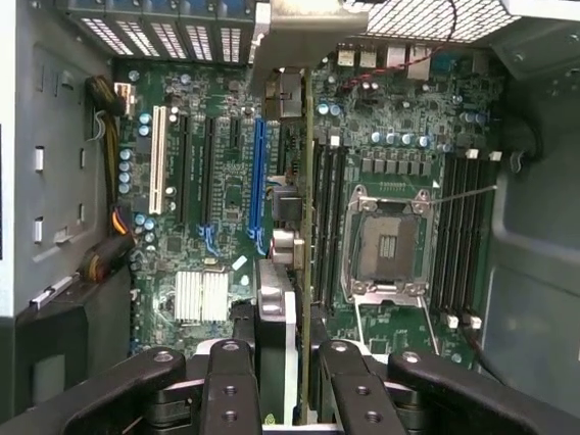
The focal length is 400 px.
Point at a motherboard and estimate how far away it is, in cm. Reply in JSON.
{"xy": [206, 164], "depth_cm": 32.4}
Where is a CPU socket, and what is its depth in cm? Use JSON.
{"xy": [386, 246], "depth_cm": 34.5}
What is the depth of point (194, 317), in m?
0.34
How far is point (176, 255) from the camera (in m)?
0.34
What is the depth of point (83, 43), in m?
0.26
